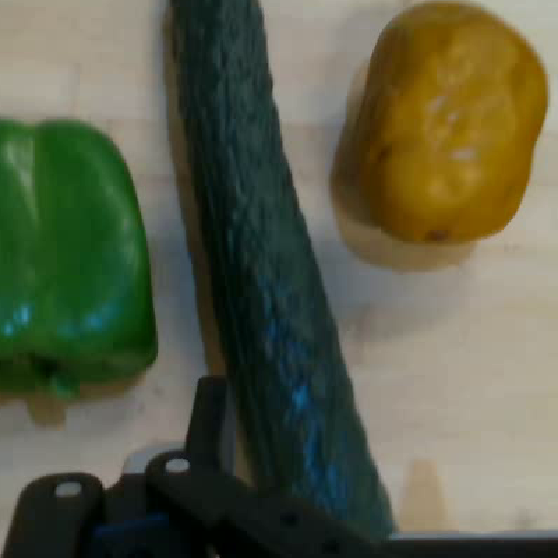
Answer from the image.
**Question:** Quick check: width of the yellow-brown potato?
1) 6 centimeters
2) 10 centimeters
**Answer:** 1)

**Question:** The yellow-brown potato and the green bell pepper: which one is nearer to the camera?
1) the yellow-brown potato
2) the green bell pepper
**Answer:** 2)

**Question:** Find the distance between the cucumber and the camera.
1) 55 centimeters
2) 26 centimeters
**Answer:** 2)

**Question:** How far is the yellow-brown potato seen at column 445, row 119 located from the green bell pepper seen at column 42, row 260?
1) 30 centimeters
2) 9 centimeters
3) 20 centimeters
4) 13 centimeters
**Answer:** 4)

